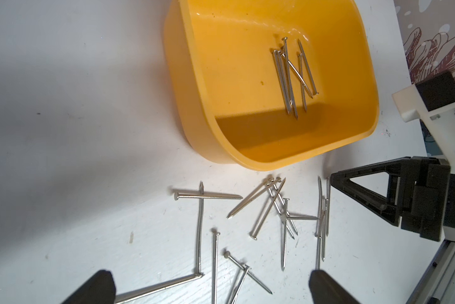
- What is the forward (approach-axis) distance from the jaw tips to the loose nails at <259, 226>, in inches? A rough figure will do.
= 4
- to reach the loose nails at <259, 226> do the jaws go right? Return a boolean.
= true
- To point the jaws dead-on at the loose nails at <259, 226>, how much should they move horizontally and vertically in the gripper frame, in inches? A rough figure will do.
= 2 right and 3 down
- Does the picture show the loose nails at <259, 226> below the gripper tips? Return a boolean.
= false
